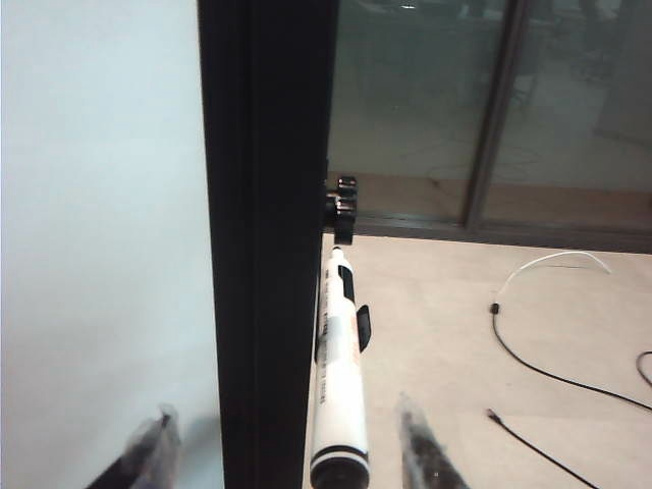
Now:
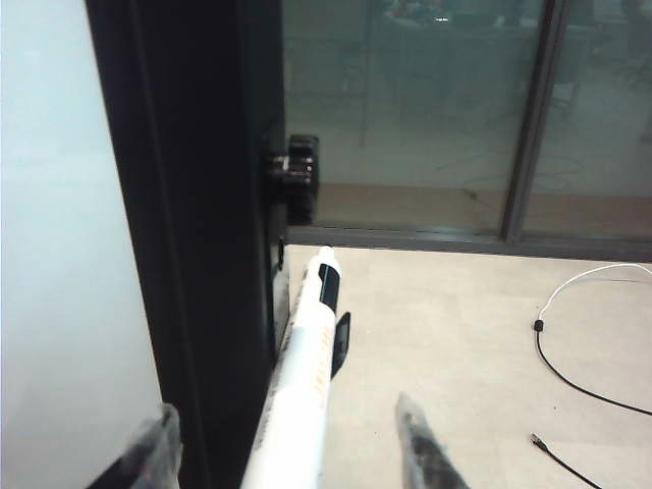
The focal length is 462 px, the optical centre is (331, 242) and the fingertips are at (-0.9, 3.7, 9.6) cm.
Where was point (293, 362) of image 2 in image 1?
[335, 343]
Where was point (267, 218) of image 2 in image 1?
[321, 241]
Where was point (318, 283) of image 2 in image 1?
[340, 281]
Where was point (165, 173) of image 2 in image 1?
[256, 210]
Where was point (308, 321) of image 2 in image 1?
[338, 312]
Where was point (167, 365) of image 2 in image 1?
[230, 343]
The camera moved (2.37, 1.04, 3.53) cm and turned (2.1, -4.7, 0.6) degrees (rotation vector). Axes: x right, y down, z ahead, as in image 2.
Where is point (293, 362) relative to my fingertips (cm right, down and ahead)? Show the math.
Match in image 1: (335, 343)
Lens distortion: small
With the camera's turn undone = (335, 343) rotated by (-2.1, 4.7, -0.6) degrees = (374, 361)
Disparity in x = 374 - 293 = 81 px
Pixels from centre = 374 - 331 = 43 px
Depth = (focal length · move right - pixels from centre · move ahead) / disparity = (462 · 2.37 - 43 · 3.53) / 81 = (1094.94 - 151.79) / 81 = 943.15 / 81 = 11.6 cm
Right of the camera = (x - centre x) · depth / focal length = (293 - 331) · 11.6 / 462 = -1.0 cm
Down from the camera = (y - centre y) · depth / focal length = (362 - 242) · 11.6 / 462 = 3.0 cm
Offset = (right, down, depth) - fingertips = (-1.0, 3.0, 11.6) - (-0.9, 3.7, 9.6) = (-0.1, -0.7, 2.0) cm
Between the fingers? no
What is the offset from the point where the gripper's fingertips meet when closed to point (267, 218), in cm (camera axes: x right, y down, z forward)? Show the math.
Match in image 1: (321, 241)
Lens distortion: small
With the camera's turn undone = (321, 241) rotated by (-2.1, 4.7, -0.6) degrees = (359, 258)
Disparity in x = 359 - 267 = 92 px
Pixels from centre = 359 - 331 = 28 px
Depth = (focal length · move right - pixels from centre · move ahead) / disparity = (462 · 2.37 - 28 · 3.53) / 92 = (1094.94 - 98.84) / 92 = 996.1 / 92 = 10.8 cm
Right of the camera = (x - centre x) · depth / focal length = (267 - 331) · 10.8 / 462 = -1.5 cm
Down from the camera = (y - centre y) · depth / focal length = (218 - 242) · 10.8 / 462 = -0.6 cm
Offset = (right, down, depth) - fingertips = (-1.5, -0.6, 10.8) - (-0.9, 3.7, 9.6) = (-0.6, -4.3, 1.2) cm
Between the fingers? no
